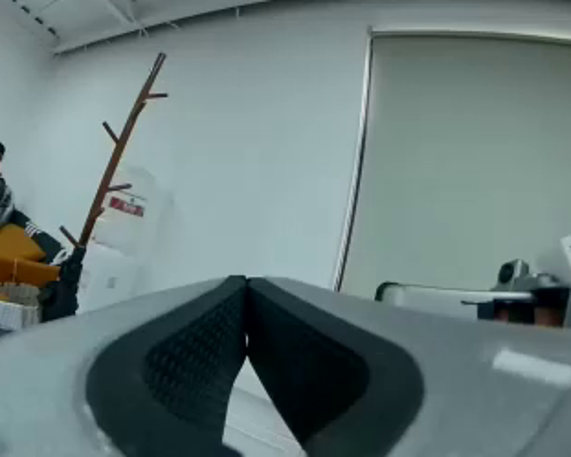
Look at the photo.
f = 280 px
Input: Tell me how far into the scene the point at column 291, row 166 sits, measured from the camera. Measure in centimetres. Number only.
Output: 138.5
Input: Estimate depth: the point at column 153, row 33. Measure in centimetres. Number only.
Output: 201.3
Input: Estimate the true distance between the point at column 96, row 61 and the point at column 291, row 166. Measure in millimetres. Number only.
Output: 2686
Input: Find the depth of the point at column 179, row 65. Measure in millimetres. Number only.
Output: 1792
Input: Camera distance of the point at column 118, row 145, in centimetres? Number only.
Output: 84.5
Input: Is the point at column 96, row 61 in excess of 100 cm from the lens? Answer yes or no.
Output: yes
